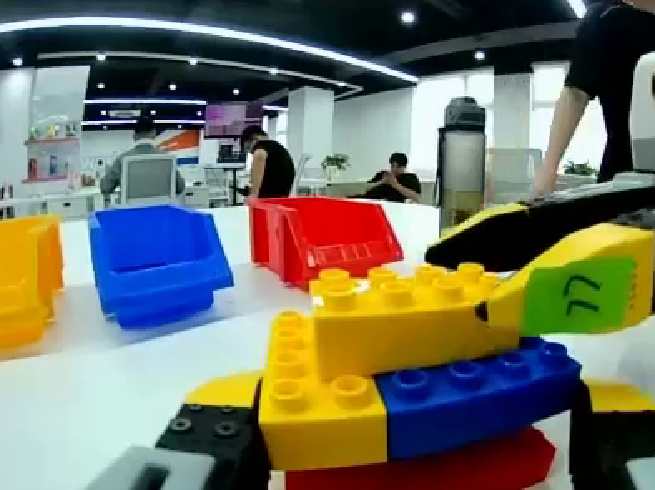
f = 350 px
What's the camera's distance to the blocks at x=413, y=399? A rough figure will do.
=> 82 mm.
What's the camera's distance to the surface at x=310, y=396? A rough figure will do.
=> 87 mm.
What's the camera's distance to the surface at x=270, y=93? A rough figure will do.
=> 5965 mm.
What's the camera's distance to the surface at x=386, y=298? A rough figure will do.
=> 95 mm.
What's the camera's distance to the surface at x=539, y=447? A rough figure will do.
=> 97 mm.
